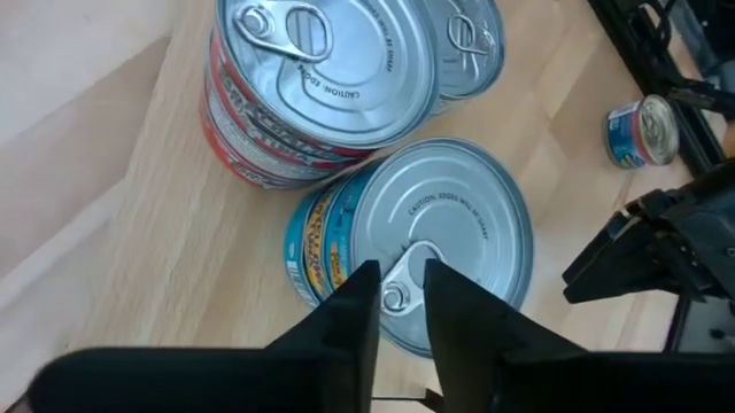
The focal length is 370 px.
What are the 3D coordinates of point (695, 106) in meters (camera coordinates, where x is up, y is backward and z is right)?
(0.140, -0.494, 0.435)

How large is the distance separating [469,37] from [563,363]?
0.627 ft

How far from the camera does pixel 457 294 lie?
82 millimetres

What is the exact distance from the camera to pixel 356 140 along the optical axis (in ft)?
0.425

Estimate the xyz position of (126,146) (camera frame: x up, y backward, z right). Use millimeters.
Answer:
(35, -204, -135)

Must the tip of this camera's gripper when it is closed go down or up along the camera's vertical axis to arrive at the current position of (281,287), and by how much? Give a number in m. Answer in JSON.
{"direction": "down", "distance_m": 0.031}

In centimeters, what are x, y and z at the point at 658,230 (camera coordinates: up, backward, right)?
(-1.2, -23.1, 18.1)

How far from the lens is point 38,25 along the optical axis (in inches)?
7.45

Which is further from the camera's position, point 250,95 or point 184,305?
point 184,305

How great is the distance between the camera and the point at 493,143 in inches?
13.56

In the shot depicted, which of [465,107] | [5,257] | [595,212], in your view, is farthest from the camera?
[595,212]

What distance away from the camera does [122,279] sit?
199mm

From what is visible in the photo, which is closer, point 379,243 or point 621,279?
point 379,243

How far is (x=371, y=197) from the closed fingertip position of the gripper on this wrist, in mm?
34

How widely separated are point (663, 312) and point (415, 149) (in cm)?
52.3

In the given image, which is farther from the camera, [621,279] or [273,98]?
[621,279]

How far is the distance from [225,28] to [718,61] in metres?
0.801

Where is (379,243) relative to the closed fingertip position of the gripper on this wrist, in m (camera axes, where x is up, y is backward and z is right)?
(0.007, -0.023, -0.007)

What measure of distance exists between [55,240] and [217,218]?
7.8cm

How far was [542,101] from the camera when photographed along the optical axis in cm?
38.5

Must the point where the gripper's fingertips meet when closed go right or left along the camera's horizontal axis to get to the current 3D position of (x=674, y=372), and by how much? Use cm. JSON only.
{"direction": "right", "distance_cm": 1.9}

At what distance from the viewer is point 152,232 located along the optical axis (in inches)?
8.14

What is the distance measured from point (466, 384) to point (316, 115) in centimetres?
9.3

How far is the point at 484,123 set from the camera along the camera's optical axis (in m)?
0.341

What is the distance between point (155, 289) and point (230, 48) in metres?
0.151

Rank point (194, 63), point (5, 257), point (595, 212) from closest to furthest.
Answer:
point (5, 257)
point (194, 63)
point (595, 212)

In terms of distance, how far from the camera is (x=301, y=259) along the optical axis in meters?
0.186
